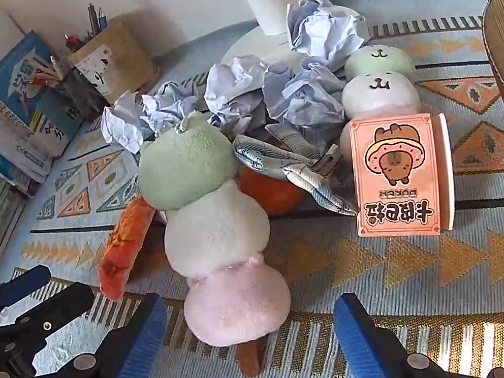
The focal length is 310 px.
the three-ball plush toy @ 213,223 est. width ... 5.2cm
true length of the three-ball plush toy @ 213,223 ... 10.5cm
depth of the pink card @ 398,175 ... 12.8cm
